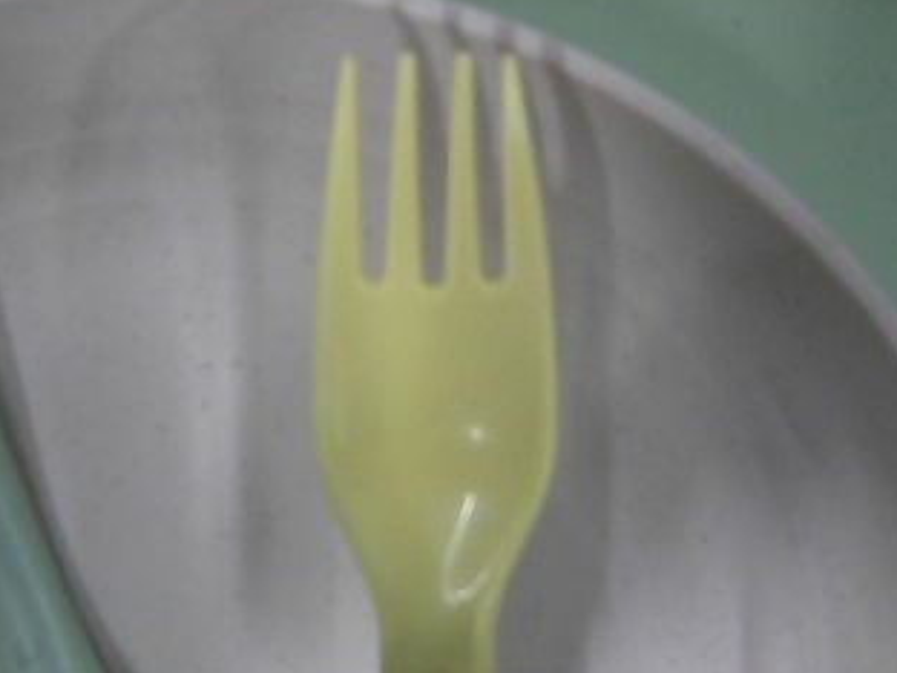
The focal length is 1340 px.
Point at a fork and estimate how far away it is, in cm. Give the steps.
Position in the image: (435, 369)
Edge pixels: (340, 517), (536, 517)
Size in the image = 536 - 340 = 196 px
Real size ≈ 2.2 cm
Distance from the camera = focal length × real size / size in the image = 1340 × 2.2 / 196 = 15.0 cm
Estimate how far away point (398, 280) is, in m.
0.15
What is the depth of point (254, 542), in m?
0.17
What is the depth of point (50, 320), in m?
0.17
